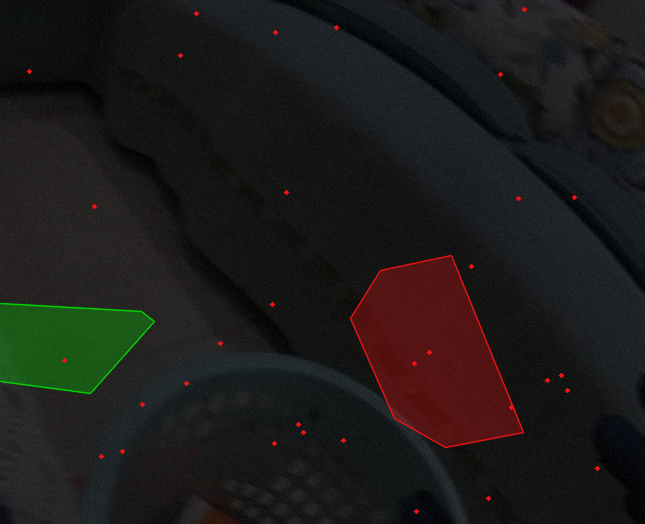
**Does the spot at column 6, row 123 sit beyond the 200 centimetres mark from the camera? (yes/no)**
no

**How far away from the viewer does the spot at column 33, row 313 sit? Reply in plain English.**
The spot at column 33, row 313 is at a depth of 63.8 centimetres.

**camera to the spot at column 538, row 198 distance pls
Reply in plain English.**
The distance from the camera to the spot at column 538, row 198 comes out to 72.3 centimetres.

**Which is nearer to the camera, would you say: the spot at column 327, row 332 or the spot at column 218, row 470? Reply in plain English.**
Of the spot at column 327, row 332 and the spot at column 218, row 470, the camera is closer to the spot at column 218, row 470.

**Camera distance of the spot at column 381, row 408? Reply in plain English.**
The spot at column 381, row 408 sits 35.7 centimetres from the camera.

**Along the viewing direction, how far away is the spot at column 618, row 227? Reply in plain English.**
The distance between the lens and the spot at column 618, row 227 is 76.8 centimetres.

